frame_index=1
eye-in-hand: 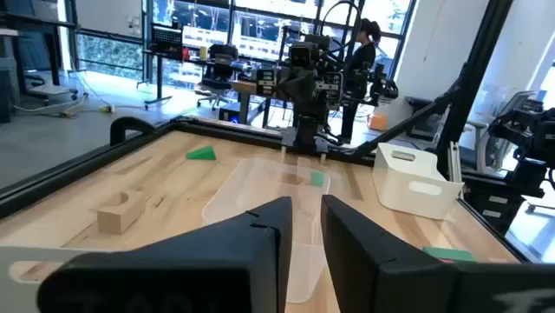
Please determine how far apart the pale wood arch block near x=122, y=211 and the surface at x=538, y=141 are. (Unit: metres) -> The pale wood arch block near x=122, y=211 and the surface at x=538, y=141 are 0.93 meters apart.
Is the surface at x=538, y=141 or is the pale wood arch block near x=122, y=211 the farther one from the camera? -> Comparing the pale wood arch block near x=122, y=211 and the surface at x=538, y=141, the more distant object is the surface at x=538, y=141.
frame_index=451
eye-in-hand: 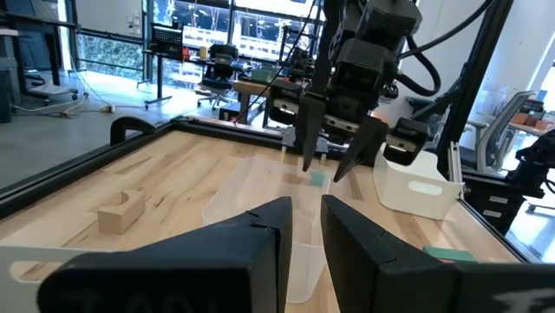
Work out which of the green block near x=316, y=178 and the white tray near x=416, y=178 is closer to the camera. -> Of the white tray near x=416, y=178 and the green block near x=316, y=178, the one nearer the lens is the white tray.
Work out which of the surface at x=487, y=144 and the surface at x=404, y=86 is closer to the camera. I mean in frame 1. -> Of the surface at x=404, y=86 and the surface at x=487, y=144, the one nearer the lens is the surface at x=487, y=144.
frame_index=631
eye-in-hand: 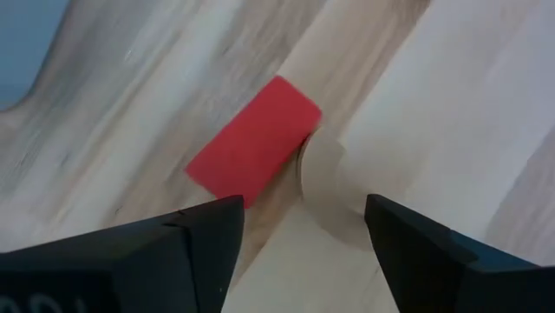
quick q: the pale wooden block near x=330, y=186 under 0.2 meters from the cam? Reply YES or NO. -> YES.
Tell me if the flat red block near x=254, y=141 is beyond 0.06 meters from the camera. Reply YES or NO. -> YES.
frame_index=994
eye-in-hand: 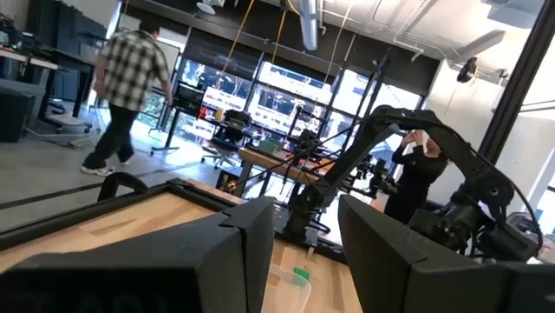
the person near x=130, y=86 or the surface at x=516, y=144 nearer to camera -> Weighing the person near x=130, y=86 against the surface at x=516, y=144 for camera distance, the nearer is the person near x=130, y=86.
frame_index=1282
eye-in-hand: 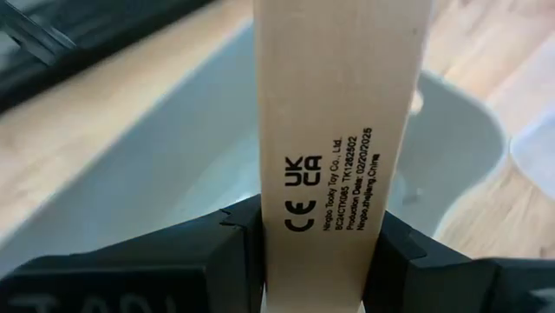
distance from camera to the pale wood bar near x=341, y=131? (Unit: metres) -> The pale wood bar near x=341, y=131 sits 0.06 meters from the camera.
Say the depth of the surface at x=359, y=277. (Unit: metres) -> The surface at x=359, y=277 sits 0.08 meters from the camera.
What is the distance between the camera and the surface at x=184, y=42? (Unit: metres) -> Measured from the camera, the surface at x=184, y=42 is 0.25 meters away.
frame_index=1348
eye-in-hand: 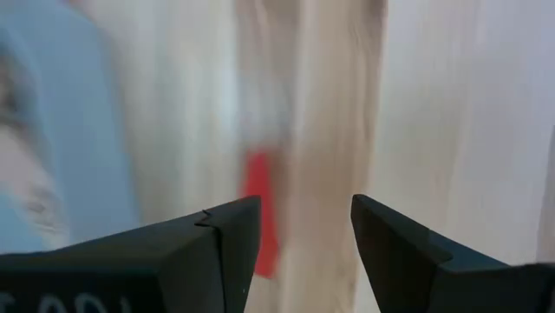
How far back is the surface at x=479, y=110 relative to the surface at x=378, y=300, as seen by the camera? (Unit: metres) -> Depth-wise, the surface at x=479, y=110 exceeds the surface at x=378, y=300 by 0.06 meters.
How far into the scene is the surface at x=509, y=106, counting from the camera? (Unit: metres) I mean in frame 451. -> The camera is separated from the surface at x=509, y=106 by 2.47 meters.
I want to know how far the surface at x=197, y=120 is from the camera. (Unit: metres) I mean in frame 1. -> The range from the camera to the surface at x=197, y=120 is 0.84 meters.
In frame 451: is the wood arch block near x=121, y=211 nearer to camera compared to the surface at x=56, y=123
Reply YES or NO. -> YES.
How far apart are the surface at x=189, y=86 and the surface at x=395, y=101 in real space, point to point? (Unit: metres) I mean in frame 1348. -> The surface at x=189, y=86 and the surface at x=395, y=101 are 0.12 meters apart.
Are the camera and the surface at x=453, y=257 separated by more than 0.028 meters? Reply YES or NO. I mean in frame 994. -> YES.
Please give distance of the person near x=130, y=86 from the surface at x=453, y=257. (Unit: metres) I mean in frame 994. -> Taking depth into account, the person near x=130, y=86 and the surface at x=453, y=257 are 2.83 meters apart.
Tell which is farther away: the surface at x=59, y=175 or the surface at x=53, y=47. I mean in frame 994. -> As for the surface at x=59, y=175 and the surface at x=53, y=47, the farther away is the surface at x=53, y=47.
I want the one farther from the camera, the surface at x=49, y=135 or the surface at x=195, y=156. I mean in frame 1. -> Checking the surface at x=49, y=135 against the surface at x=195, y=156, the farther from the camera turns out to be the surface at x=49, y=135.
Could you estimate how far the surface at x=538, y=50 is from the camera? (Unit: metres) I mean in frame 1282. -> Looking through the camera, the surface at x=538, y=50 is about 0.27 meters away.
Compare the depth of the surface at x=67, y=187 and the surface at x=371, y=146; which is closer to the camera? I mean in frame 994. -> Measured from the camera, the closer of the surface at x=67, y=187 and the surface at x=371, y=146 is the surface at x=371, y=146.
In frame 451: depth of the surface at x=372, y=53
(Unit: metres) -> Judging by eye, the surface at x=372, y=53 is 0.29 meters from the camera.
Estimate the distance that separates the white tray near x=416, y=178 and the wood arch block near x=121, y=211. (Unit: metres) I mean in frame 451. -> Measured point to point, the white tray near x=416, y=178 and the wood arch block near x=121, y=211 are 0.47 meters apart.
